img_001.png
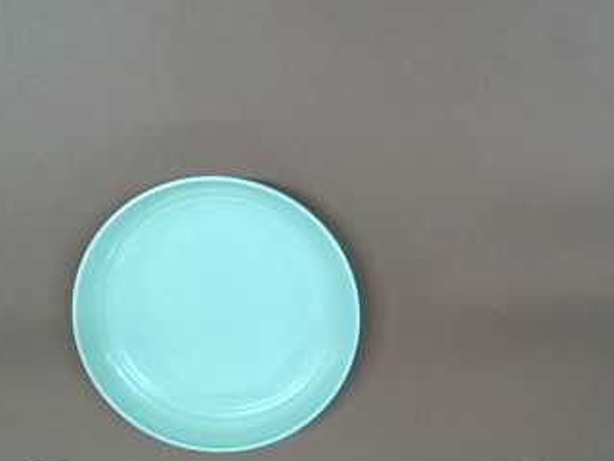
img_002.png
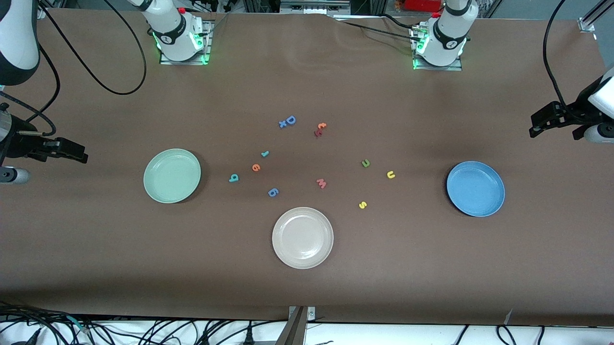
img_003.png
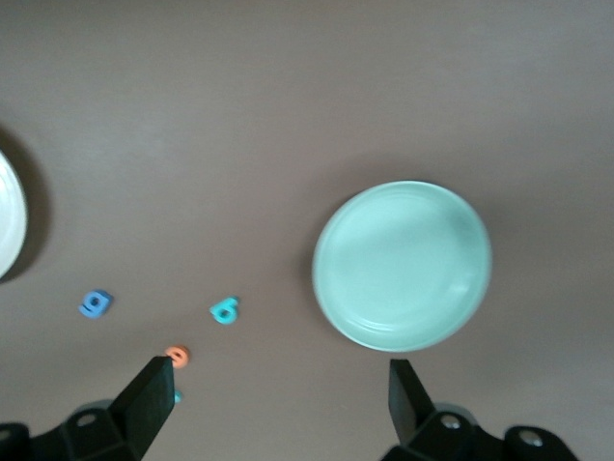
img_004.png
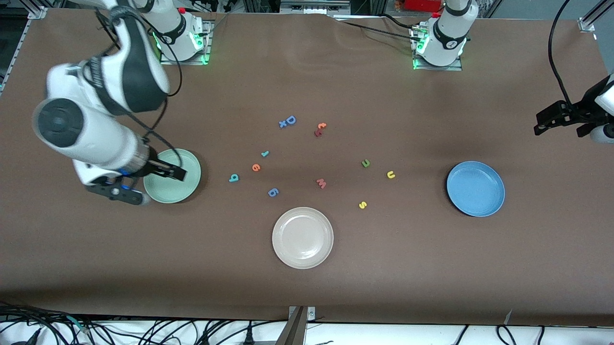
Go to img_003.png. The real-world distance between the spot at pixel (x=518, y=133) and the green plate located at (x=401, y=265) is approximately 196mm.
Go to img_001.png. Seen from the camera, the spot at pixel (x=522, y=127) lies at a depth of 503mm.
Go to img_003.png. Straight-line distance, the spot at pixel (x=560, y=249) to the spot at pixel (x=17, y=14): 638mm.
